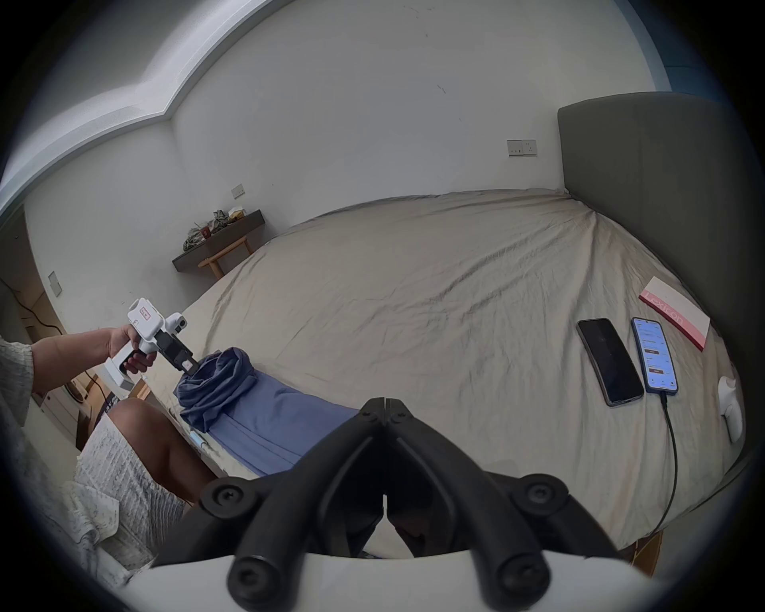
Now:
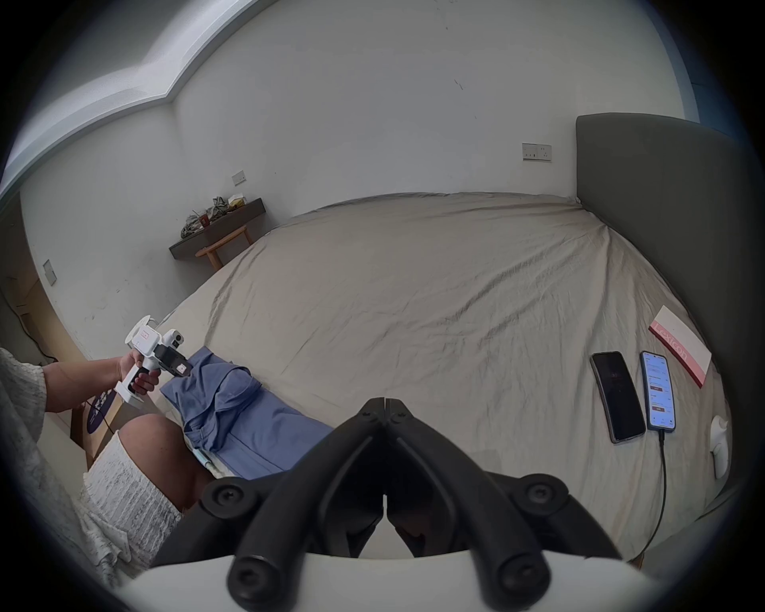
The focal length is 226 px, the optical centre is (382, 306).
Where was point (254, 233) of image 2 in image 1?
[254, 243]
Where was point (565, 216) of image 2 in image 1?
[552, 205]
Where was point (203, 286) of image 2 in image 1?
[206, 293]
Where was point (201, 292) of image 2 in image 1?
[204, 298]
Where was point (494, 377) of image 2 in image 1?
[476, 347]
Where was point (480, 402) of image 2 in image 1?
[463, 369]
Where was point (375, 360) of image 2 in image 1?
[363, 339]
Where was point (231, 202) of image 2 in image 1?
[231, 214]
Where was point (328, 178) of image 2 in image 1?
[323, 187]
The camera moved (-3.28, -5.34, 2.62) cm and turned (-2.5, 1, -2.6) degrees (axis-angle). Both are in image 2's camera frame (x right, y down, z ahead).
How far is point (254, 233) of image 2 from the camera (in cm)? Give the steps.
Match in image 1: (254, 243)
Lens distortion: too large to triangulate
Depth by eye: about 177.3 cm
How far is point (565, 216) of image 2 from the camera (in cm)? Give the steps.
Match in image 1: (552, 205)
Lens distortion: too large to triangulate
Depth by eye: about 70.7 cm
